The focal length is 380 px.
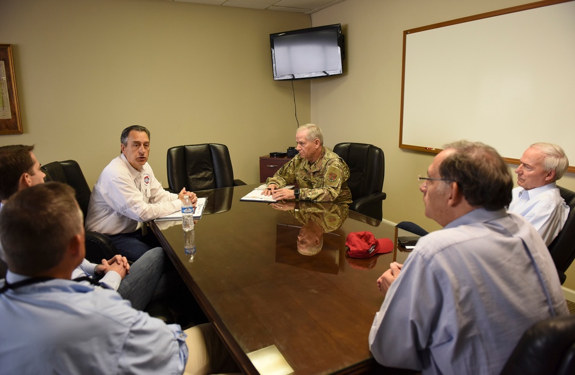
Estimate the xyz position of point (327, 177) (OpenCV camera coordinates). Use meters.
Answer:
(0.29, -0.07, 2.81)

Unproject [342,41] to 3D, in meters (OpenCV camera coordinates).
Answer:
(0.63, -1.66, 4.36)

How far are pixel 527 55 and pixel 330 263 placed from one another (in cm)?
231

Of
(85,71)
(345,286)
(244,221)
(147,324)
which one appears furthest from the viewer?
(85,71)

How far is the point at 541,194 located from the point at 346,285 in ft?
4.01

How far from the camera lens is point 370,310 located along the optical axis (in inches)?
50.5

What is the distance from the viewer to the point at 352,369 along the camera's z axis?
104 centimetres

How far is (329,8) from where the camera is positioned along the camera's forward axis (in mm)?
4590

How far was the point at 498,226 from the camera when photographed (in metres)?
1.06

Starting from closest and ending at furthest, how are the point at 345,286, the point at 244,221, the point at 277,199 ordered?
the point at 345,286 < the point at 244,221 < the point at 277,199

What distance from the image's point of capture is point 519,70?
2828mm

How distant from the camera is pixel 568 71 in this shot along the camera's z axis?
2.56 m

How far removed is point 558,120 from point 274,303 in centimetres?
248

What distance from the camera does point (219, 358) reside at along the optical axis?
1.44m

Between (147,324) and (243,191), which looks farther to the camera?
(243,191)

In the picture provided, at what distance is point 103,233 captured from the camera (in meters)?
2.44

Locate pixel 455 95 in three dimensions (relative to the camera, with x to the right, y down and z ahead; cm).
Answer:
(145, -80, 330)

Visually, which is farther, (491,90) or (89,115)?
(89,115)

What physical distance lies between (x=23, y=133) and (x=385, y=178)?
363cm

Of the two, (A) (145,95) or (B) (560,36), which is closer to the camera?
(B) (560,36)

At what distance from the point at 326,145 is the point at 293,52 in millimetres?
1236

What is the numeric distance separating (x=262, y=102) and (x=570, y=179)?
10.8 feet

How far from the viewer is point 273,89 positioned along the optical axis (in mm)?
4871
